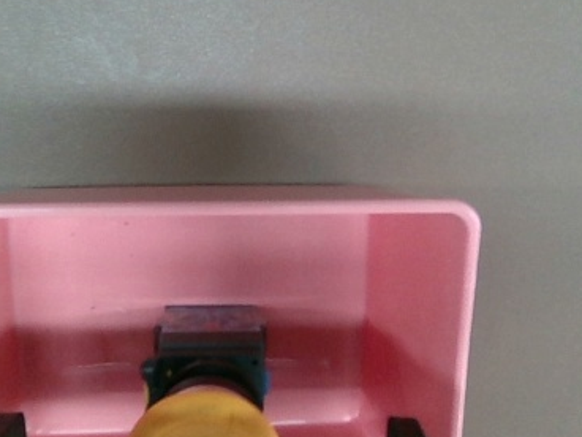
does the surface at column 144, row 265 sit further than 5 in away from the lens yep
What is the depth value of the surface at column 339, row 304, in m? approximately 0.233 m
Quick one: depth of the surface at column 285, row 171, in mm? approximately 222 mm
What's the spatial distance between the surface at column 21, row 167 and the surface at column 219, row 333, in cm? approximately 9.0 cm
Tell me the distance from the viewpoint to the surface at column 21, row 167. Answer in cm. approximately 20.6 cm
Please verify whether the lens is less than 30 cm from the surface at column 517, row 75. yep
